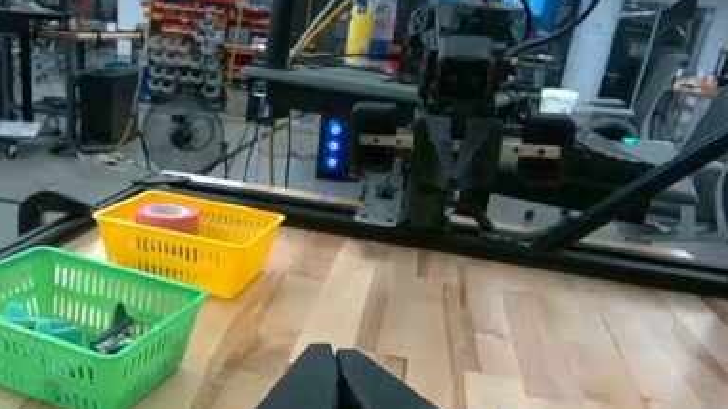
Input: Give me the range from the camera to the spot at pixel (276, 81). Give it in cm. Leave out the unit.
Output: 128.2
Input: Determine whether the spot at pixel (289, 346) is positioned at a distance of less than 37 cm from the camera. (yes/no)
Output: No
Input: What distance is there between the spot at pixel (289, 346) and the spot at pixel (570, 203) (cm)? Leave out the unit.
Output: 72.3
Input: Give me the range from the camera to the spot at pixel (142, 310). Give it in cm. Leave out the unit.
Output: 48.8
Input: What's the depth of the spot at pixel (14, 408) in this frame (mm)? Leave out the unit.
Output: 380
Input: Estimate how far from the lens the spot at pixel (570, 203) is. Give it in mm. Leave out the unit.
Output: 1111
